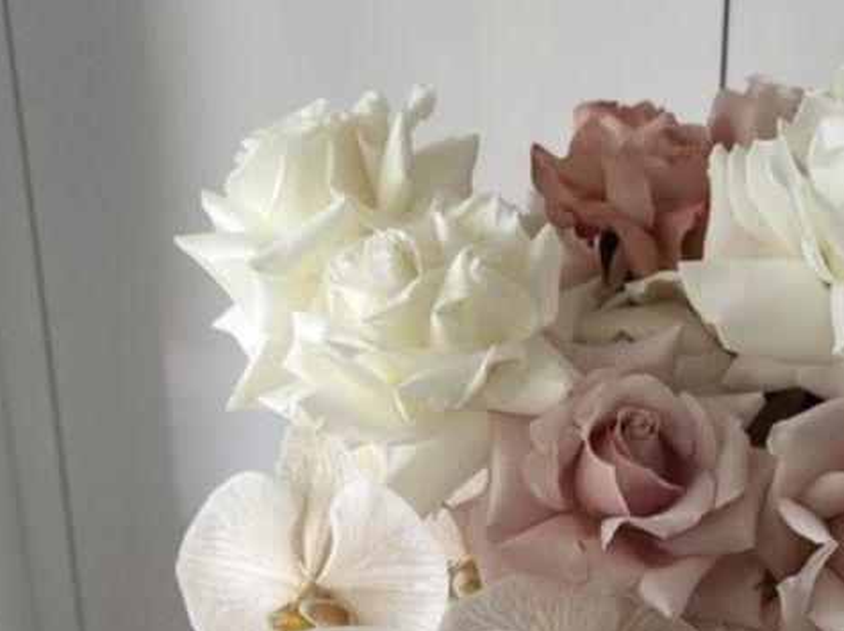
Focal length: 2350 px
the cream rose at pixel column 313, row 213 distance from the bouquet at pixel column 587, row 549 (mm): 121
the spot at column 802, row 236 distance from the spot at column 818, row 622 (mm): 96
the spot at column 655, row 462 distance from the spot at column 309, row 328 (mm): 97
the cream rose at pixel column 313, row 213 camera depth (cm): 62.1
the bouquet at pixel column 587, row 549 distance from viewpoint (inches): 22.8
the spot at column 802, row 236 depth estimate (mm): 583
